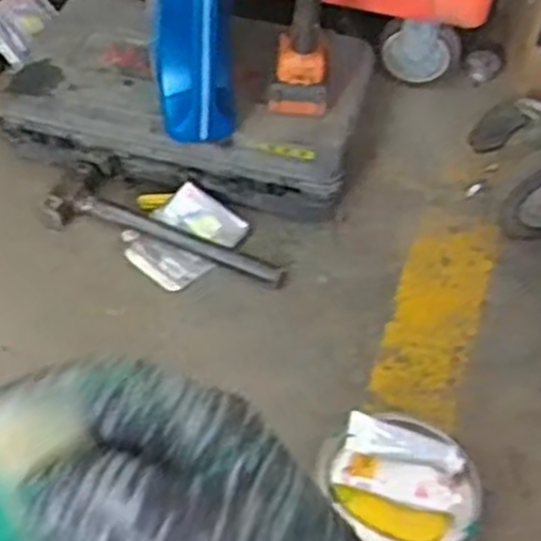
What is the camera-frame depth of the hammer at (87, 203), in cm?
118.3
